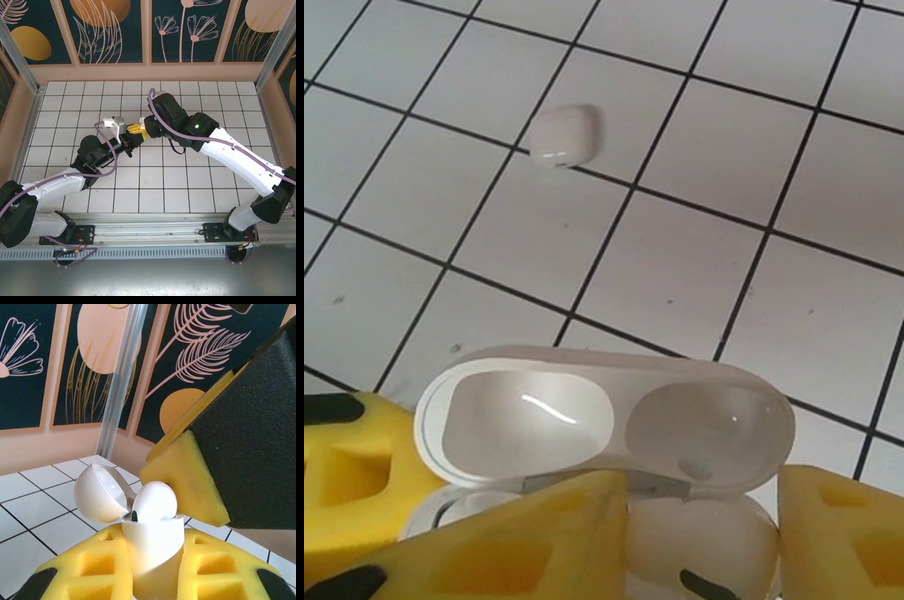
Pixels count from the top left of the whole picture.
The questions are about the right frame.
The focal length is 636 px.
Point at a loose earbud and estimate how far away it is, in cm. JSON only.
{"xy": [562, 139], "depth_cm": 45.6}
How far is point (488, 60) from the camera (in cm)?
50.4
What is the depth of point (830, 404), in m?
0.374
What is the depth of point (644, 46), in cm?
49.0
